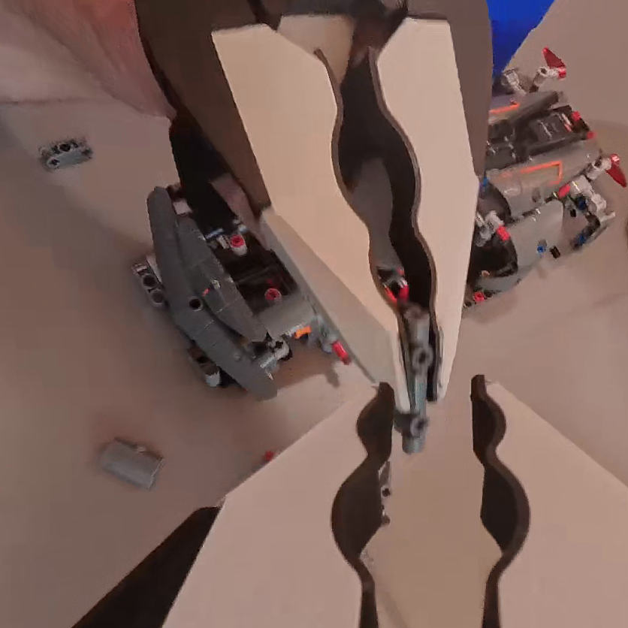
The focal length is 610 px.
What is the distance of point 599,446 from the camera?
0.34 m

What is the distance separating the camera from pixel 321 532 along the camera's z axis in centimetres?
8.5

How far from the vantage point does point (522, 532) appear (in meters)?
0.08

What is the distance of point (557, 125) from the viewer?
14.61 inches

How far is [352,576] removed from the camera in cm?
7.5

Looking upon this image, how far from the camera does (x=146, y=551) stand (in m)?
0.28
